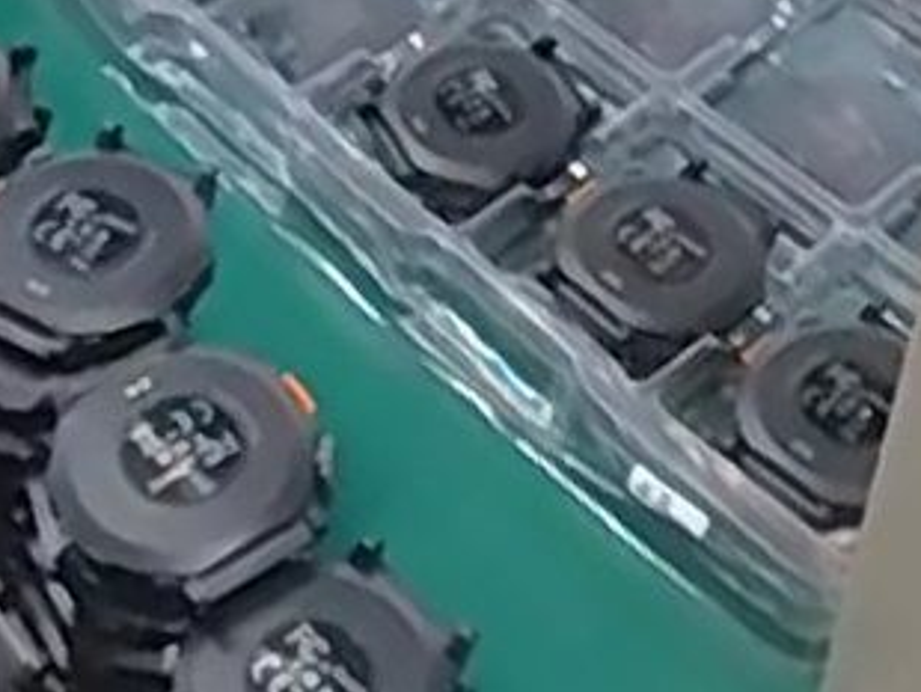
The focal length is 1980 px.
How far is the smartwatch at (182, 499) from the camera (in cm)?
36.1
